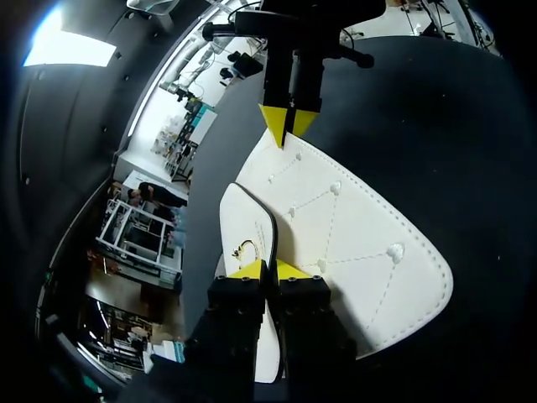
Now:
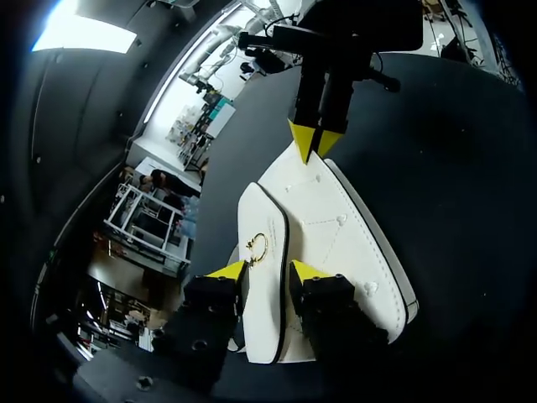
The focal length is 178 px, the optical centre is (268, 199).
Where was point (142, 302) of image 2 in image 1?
[143, 318]
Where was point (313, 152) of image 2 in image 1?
[288, 133]
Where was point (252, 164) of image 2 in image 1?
[232, 165]
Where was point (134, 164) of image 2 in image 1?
[122, 179]
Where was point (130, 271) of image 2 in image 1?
[127, 287]
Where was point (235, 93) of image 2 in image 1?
[216, 99]
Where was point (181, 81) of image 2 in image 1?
[162, 91]
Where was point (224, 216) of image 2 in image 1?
[210, 218]
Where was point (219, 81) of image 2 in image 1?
[199, 88]
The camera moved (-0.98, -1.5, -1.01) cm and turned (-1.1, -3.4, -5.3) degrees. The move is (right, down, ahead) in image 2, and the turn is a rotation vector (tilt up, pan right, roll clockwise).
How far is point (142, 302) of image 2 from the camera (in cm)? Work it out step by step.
Match in image 1: (143, 318)
Lens distortion: too large to triangulate
Depth by eye ≈ 296.6 cm
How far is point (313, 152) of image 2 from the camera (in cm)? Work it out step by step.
Match in image 1: (288, 133)
Lens distortion: small
With the camera's turn undone = (288, 133) rotated by (1.1, 3.4, 5.3) degrees = (305, 131)
Disparity in y = 131 - 152 = -21 px
Pixels from centre = 131 - 199 = -68 px
Depth = (focal length × move down - pixels from centre × move ahead) / disparity = (178 × (-1.5) - (-68) × (-1.01)) / (-21) = (-267 - 68.68) / (-21) = -335.68 / (-21) = 16.0 cm
